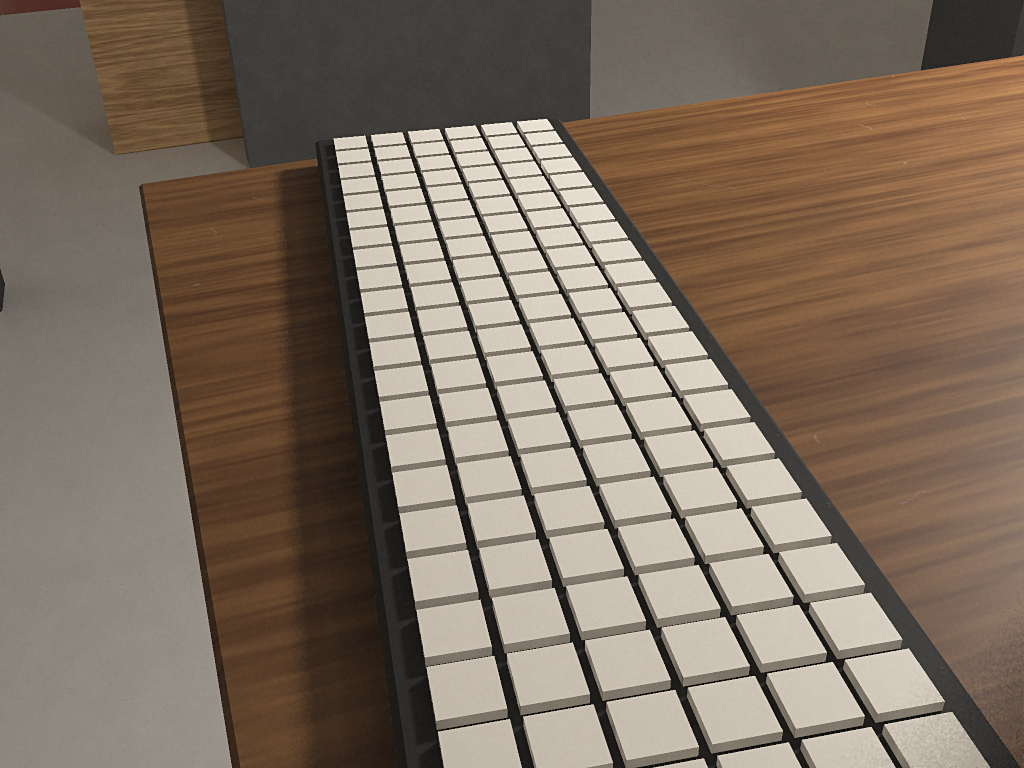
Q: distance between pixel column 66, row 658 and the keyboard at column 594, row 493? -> around 119.9 cm
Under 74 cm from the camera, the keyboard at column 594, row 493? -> yes
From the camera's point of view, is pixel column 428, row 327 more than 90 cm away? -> no
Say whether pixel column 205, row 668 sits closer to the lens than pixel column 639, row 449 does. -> no
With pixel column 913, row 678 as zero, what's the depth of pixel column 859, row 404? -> around 12.3 cm
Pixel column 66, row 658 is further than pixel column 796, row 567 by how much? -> around 104.4 cm
